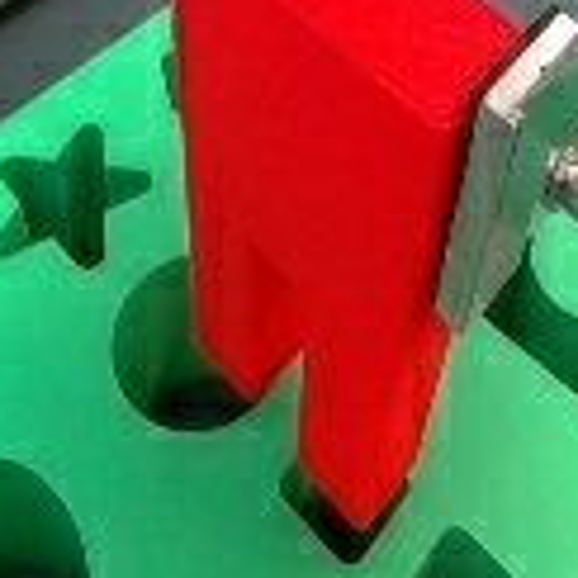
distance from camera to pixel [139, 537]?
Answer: 0.189 m
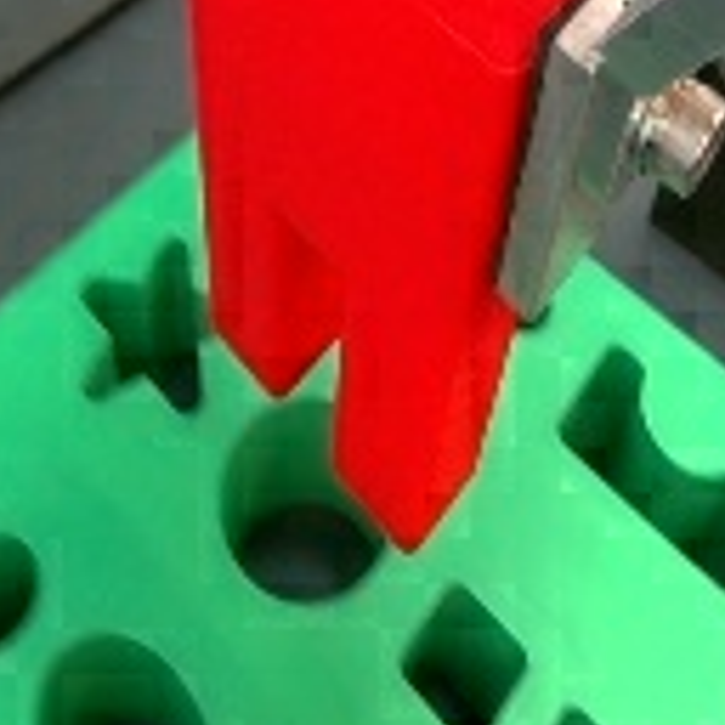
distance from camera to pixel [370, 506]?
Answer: 0.189 m
